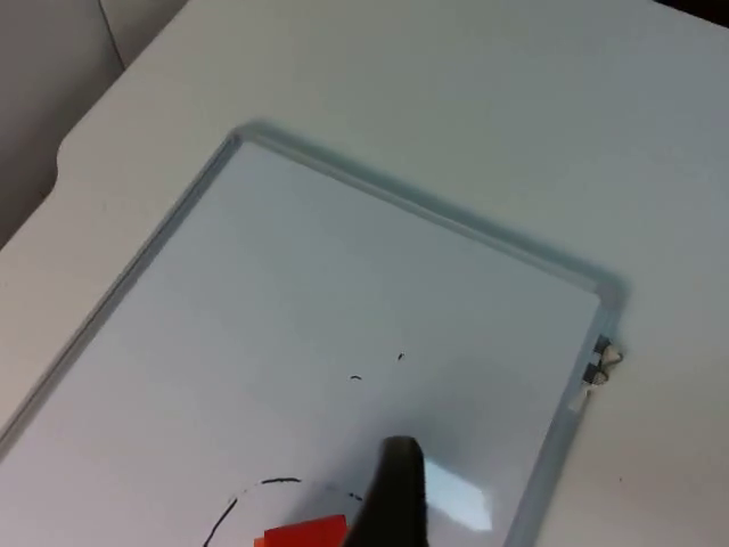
Measured from the camera, the point at x=456, y=60 is 731 mm away.
Measured from the camera, the point at x=478, y=399 is 559 mm away.
The distance of the point at x=616, y=290 from the point at x=478, y=399 is about 163 mm.
The camera's distance to the point at x=203, y=319 comes out to 584 mm.
From where the picture was taken, the point at x=676, y=408 is about 564 mm away.
